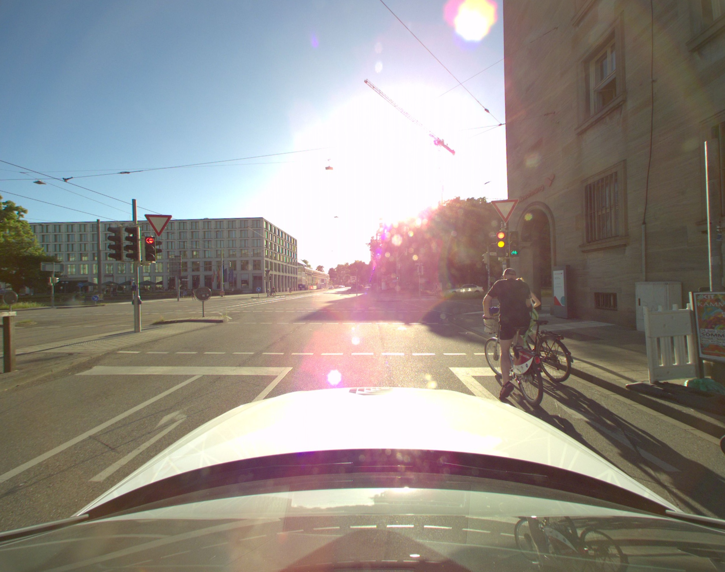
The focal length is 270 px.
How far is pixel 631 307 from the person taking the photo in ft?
25.5

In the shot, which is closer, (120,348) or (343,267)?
(120,348)

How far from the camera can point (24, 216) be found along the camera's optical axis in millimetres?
42911

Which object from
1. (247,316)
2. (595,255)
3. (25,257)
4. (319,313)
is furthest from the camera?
(25,257)

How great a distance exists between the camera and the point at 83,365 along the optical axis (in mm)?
5527

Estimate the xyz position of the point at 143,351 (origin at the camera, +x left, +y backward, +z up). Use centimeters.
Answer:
(544, -659, -160)

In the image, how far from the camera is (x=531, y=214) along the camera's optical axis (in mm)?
12915

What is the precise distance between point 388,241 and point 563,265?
38.0m

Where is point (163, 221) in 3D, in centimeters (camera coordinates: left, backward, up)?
(689, -917, 211)

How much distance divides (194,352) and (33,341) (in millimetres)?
6468

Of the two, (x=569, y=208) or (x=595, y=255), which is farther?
(x=569, y=208)

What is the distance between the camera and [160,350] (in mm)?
6627

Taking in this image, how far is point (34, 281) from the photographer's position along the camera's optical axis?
37.0 metres

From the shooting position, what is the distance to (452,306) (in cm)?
1884

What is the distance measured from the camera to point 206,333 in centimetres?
897

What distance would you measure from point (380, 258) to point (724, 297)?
1778 inches

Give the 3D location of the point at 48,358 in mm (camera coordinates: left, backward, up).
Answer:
(6884, -5857, -1579)

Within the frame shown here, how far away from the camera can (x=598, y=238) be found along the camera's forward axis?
880 centimetres

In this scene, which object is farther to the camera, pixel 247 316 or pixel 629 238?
pixel 247 316

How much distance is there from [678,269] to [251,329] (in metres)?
12.1

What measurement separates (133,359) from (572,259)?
1350cm

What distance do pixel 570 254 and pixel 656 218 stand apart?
310 centimetres

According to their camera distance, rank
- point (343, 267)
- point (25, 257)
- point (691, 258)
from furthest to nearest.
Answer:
point (343, 267)
point (25, 257)
point (691, 258)
